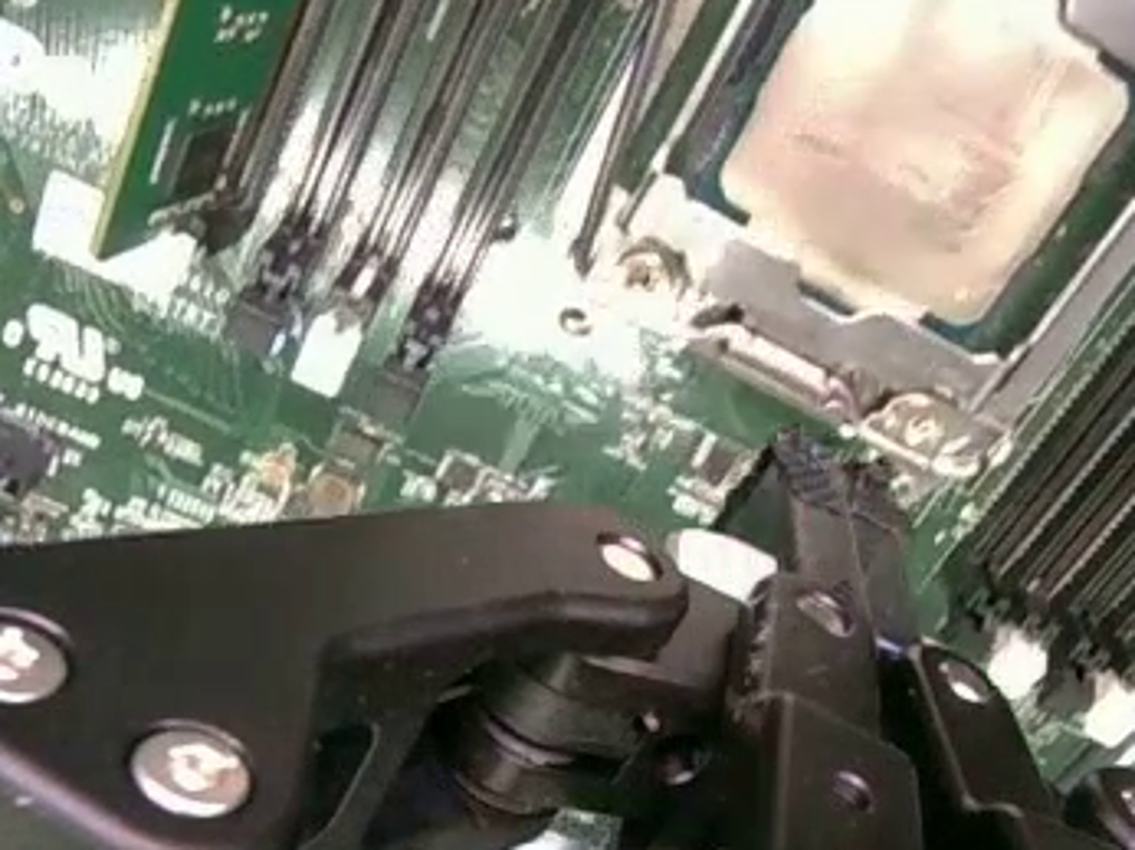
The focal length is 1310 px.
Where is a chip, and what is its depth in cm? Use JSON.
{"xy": [933, 116], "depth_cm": 16.8}
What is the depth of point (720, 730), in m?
0.111
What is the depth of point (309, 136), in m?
0.173
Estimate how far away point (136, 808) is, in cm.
6.5
